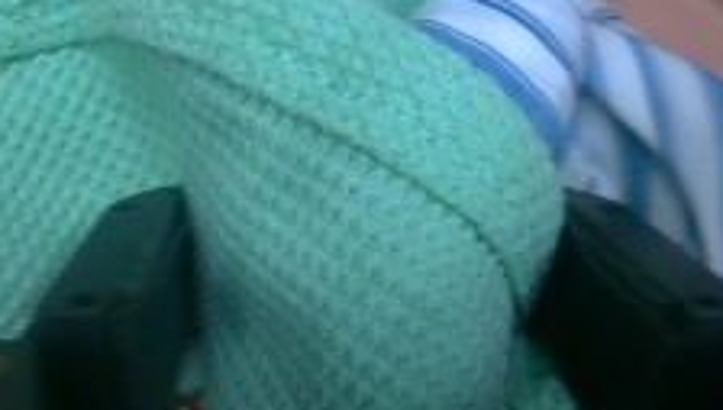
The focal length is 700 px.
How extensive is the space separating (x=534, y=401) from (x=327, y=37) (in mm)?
53

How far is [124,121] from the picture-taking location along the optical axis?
91 millimetres

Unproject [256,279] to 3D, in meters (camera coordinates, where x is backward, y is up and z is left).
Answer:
(-0.076, -0.008, 0.012)

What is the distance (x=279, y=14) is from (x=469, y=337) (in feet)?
0.131

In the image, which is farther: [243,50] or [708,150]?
[708,150]

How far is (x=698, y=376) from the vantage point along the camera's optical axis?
0.070 metres

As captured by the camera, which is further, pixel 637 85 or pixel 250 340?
pixel 637 85

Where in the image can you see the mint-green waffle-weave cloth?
(111,140)

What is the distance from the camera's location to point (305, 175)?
7.4cm

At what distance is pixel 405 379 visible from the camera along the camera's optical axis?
71 mm

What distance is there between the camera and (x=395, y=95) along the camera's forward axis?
74 millimetres

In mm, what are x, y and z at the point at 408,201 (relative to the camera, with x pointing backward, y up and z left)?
(-73, 0, -5)

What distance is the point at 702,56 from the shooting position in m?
0.120

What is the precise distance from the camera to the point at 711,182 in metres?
0.100

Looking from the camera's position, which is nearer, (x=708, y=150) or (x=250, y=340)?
(x=250, y=340)

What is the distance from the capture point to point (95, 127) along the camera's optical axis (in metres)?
0.091

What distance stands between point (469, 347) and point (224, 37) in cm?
4.3
